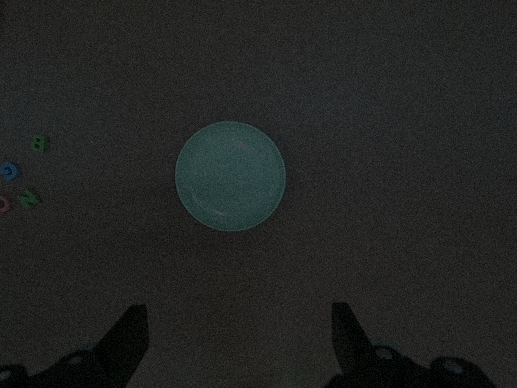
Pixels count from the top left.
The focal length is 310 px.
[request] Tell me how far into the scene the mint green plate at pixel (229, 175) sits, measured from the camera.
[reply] Estimated at 57.8 centimetres.
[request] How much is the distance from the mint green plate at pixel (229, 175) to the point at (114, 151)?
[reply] Looks like 21.9 centimetres.
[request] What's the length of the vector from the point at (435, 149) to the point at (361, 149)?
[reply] Estimated: 13.3 centimetres.
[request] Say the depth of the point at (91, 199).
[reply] 59.4 centimetres or so.
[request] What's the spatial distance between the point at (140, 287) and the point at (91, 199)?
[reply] Approximately 19.7 centimetres.
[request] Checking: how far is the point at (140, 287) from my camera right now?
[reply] 62.5 centimetres from the camera.
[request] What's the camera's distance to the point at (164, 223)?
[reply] Its depth is about 60.0 centimetres.
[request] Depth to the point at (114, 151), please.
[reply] Around 57.7 centimetres.
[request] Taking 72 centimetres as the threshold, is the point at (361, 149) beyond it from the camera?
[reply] No.
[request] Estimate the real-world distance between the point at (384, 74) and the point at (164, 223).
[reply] 48.4 centimetres or so.
